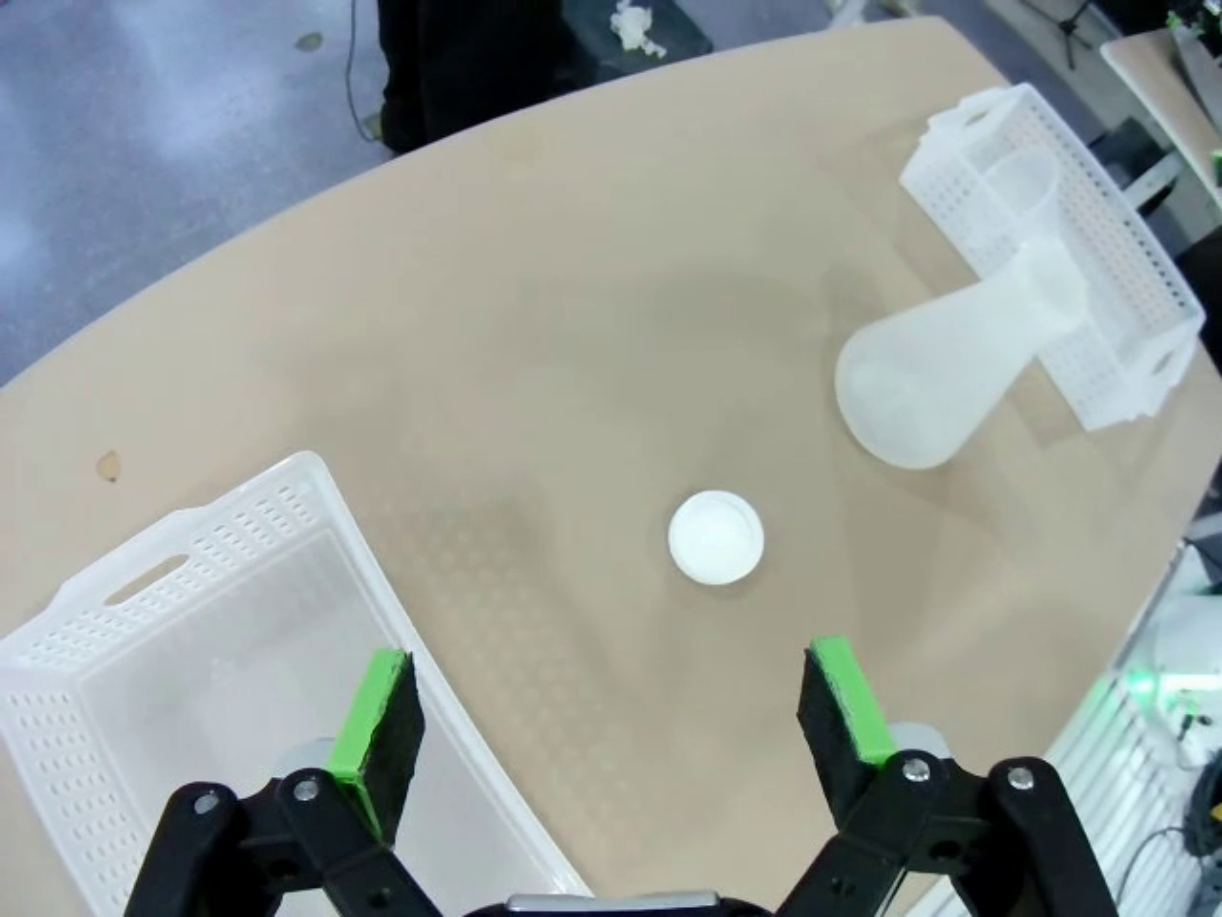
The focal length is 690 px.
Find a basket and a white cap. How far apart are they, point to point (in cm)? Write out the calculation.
Basket: pixel (149, 686), depth ≈ 29.8 cm
White cap: pixel (715, 526), depth ≈ 38.4 cm
Difference in the image plane ≈ 31.5 cm
Depth difference = 38.4 - 29.8 = 8.6 cm
Distance = √(difference in the image plane² + depth difference²) = √(31.5² + 8.6²) = 32.7 cm
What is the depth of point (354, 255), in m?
0.39
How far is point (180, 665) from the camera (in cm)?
30.6
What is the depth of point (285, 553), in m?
0.33
